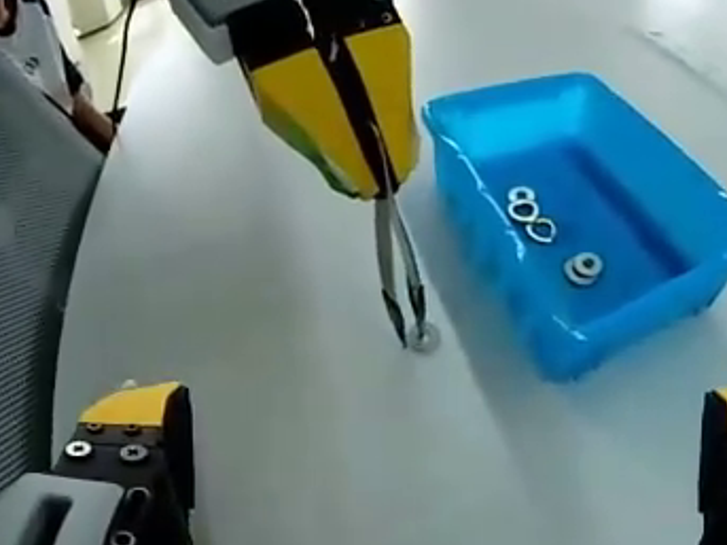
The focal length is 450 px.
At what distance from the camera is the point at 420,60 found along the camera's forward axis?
1.252 feet

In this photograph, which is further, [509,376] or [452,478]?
[509,376]

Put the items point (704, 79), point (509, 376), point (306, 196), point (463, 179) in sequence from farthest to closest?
1. point (704, 79)
2. point (306, 196)
3. point (463, 179)
4. point (509, 376)

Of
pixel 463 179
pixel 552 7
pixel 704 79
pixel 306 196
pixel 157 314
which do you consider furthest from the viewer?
pixel 552 7

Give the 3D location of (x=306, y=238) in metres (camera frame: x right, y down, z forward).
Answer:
(-0.034, -0.019, 0.262)

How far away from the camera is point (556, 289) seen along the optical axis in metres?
0.211

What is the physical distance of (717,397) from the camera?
8.8cm

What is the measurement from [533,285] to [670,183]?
0.120 meters

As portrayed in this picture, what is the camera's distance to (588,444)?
0.539ft

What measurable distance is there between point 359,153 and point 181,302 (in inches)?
6.75

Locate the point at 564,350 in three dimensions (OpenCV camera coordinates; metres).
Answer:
(0.072, 0.031, 0.152)

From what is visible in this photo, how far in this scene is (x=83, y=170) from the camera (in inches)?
13.36

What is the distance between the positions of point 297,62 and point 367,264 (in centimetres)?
14.1

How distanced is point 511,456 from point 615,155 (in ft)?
0.626

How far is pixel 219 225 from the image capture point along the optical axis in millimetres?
280

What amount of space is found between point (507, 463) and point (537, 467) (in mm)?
12

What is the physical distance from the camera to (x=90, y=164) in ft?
1.135

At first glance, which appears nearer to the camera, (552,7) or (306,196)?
(306,196)

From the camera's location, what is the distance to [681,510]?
13.4 cm

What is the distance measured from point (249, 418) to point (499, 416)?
0.112m

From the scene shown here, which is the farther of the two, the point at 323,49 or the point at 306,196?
the point at 306,196

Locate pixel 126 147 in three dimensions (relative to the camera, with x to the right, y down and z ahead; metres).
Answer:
(-0.225, -0.103, 0.364)

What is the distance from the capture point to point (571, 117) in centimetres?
26.3
